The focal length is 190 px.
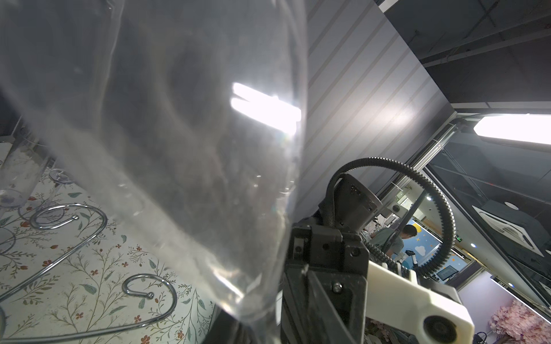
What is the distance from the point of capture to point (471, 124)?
0.59 meters

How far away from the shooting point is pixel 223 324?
0.207 ft

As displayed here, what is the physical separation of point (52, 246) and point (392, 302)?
64.8 centimetres

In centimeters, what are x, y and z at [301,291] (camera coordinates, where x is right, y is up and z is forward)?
(1.2, -5.1, 8.8)

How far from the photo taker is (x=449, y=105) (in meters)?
0.65

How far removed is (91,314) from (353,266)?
531 millimetres

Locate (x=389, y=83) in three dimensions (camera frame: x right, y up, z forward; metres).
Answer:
(0.364, 0.265, 0.614)

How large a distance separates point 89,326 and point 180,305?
0.611 feet

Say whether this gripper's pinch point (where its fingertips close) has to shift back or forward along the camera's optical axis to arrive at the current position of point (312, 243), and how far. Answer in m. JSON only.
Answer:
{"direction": "forward", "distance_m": 0.074}

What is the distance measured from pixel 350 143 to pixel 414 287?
55.4 centimetres

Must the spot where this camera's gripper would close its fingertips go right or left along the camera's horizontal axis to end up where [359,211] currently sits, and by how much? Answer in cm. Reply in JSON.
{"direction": "right", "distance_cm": 10.1}

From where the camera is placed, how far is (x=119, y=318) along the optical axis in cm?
41.4

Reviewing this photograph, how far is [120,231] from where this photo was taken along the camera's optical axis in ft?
1.82

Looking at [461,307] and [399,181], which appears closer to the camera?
[461,307]

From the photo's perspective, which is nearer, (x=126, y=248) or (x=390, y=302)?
(x=390, y=302)

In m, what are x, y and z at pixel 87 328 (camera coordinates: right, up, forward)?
(-0.362, -0.282, 0.371)

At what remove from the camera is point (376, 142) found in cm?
66.7

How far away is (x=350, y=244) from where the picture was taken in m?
0.16

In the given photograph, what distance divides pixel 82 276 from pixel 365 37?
921 millimetres

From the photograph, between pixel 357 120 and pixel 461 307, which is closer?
pixel 461 307

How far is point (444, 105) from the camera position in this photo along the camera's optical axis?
2.129 feet

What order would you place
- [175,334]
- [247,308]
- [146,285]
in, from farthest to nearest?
[146,285]
[175,334]
[247,308]

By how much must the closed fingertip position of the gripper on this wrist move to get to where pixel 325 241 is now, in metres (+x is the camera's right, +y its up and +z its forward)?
(0.044, -0.005, 0.073)

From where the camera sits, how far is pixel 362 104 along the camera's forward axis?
62.6 cm

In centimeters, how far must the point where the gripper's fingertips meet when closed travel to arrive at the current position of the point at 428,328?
15.1

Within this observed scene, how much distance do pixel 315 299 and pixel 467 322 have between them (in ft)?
0.52

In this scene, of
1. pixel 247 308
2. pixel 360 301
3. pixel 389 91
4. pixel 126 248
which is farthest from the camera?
pixel 389 91
